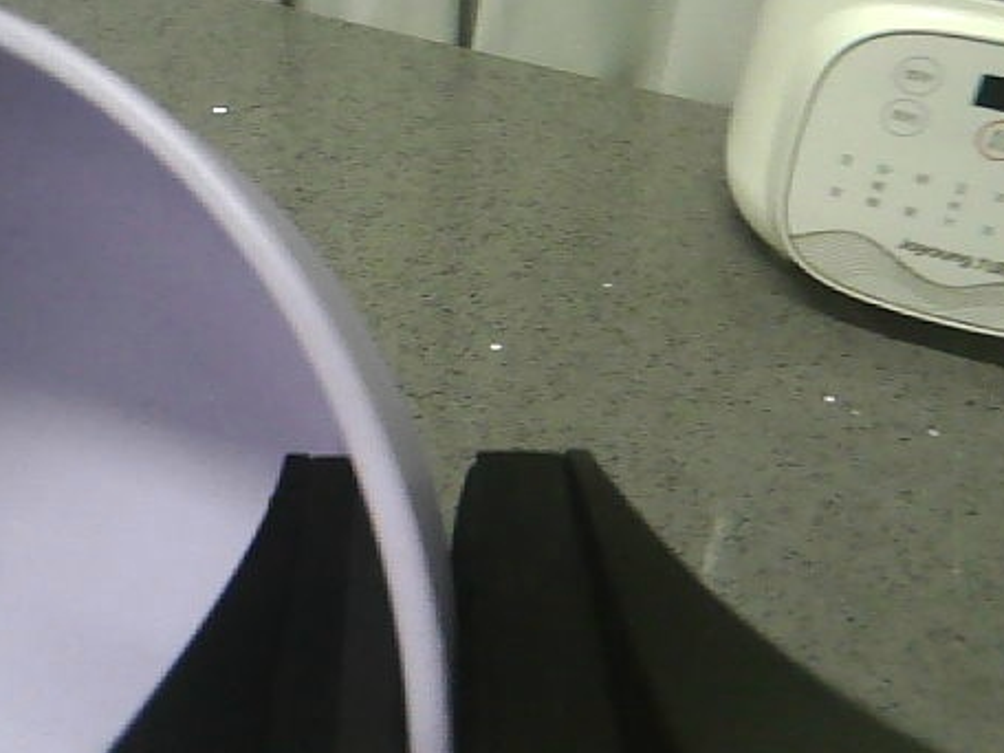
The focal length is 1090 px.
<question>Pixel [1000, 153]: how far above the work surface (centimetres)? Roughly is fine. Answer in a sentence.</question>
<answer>It's 11 cm up.</answer>
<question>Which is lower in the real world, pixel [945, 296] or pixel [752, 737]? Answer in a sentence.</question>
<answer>Pixel [945, 296] is lower.</answer>
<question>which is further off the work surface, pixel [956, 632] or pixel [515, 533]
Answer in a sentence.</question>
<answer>It's pixel [515, 533].</answer>
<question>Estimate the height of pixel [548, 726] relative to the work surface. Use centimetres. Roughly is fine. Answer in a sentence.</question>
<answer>It's 26 cm up.</answer>
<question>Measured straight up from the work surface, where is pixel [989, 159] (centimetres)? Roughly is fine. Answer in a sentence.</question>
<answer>It's 10 cm up.</answer>
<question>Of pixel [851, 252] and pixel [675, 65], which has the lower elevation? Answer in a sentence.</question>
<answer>Pixel [675, 65] is lower.</answer>
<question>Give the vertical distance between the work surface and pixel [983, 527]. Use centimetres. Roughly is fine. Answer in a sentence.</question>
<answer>Its height is 0 cm.</answer>
